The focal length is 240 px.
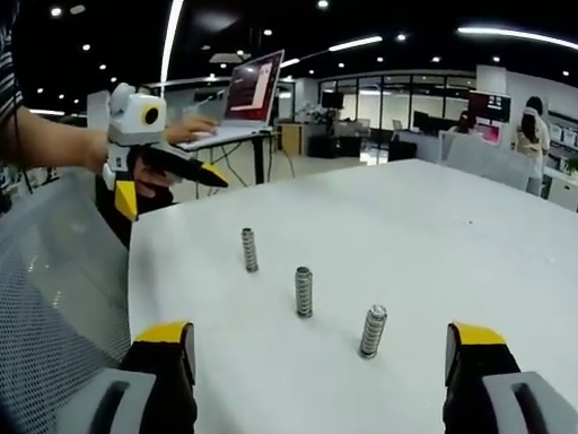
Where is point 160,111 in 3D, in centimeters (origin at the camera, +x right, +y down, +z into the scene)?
(-17.5, -14.1, 26.6)

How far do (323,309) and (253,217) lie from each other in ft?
0.896

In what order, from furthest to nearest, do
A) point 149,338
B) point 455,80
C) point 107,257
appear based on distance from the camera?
point 455,80 > point 107,257 > point 149,338

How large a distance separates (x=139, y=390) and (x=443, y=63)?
587.0 cm

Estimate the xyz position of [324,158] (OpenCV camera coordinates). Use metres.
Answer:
(0.724, -1.211, 4.829)

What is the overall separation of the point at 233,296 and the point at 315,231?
19.3 centimetres

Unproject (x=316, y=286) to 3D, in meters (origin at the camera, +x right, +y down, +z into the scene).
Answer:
(0.032, 0.082, 0.272)

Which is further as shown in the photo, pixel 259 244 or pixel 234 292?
pixel 259 244

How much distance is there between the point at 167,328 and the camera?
3.02 inches

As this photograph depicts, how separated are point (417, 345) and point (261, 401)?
147mm

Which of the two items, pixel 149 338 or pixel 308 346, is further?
pixel 308 346

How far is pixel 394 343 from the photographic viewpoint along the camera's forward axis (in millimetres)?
183

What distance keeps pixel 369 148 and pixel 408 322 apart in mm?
5223

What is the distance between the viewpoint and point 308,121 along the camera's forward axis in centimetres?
492.7

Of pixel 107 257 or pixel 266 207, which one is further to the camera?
pixel 266 207

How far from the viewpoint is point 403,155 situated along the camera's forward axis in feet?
13.421

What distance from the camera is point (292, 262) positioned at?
0.320 meters

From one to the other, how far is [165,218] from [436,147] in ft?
14.836

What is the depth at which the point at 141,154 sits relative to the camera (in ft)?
0.941

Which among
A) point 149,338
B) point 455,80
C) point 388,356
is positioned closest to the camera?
point 149,338

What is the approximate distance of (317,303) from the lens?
0.806ft

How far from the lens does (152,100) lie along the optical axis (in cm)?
25.1

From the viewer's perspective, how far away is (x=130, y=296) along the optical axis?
0.822 feet
